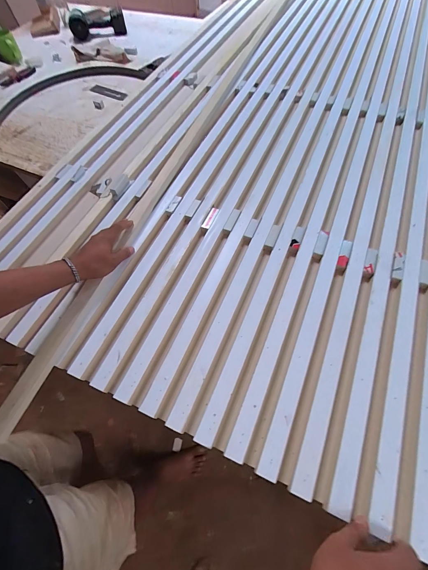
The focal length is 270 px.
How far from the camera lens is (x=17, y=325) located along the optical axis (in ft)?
1.751

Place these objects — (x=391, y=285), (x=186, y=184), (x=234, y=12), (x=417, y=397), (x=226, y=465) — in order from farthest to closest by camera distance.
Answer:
(x=234, y=12), (x=226, y=465), (x=186, y=184), (x=391, y=285), (x=417, y=397)

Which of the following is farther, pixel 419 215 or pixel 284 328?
pixel 419 215

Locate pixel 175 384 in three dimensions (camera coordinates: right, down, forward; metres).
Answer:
(-0.066, 0.173, 0.461)

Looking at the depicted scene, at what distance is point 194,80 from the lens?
1025mm

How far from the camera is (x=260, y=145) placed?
767 millimetres

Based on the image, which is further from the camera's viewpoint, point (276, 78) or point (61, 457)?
point (276, 78)

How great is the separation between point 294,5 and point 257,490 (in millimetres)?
2166

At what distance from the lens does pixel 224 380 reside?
0.465 m

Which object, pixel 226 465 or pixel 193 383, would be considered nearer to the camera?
pixel 193 383

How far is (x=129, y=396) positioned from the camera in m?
0.456

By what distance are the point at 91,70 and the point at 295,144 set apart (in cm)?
122.9

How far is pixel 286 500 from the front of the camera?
1.056 m

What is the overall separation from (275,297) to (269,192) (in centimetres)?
29.4

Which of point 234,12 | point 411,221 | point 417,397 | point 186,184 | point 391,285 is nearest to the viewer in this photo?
point 417,397

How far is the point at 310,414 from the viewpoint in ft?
1.415

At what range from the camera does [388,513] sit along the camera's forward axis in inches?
14.21

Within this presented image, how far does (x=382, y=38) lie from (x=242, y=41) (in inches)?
22.62

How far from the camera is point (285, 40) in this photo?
114.5 centimetres

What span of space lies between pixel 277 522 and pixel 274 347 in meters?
0.983

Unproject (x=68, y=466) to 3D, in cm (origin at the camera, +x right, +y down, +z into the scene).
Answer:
(-33.5, 41.8, 61.1)

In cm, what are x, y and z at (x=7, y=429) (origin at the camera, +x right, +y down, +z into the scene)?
(-33.2, 23.3, 42.7)

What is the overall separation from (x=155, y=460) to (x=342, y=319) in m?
1.097
